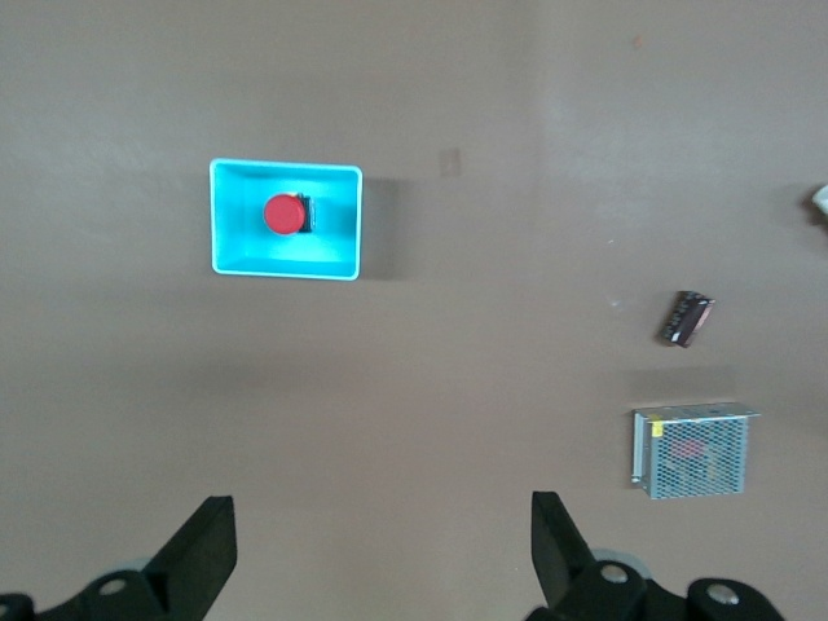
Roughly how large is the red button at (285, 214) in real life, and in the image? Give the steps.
Physical span ≈ 3.9 cm
Edge pixels: (264, 214), (305, 214)
Span in pixels = 305 - 264 = 41 px
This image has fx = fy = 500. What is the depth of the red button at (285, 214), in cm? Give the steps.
Depth = focal length × physical span / span in pixels = 500 × 3.9 / 41 = 47.6 cm
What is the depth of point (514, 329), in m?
0.580
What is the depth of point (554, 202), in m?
0.552
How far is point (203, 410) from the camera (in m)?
0.595
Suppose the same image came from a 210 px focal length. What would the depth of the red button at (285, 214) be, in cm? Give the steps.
Depth = focal length × physical span / span in pixels = 210 × 3.9 / 41 = 20.0 cm
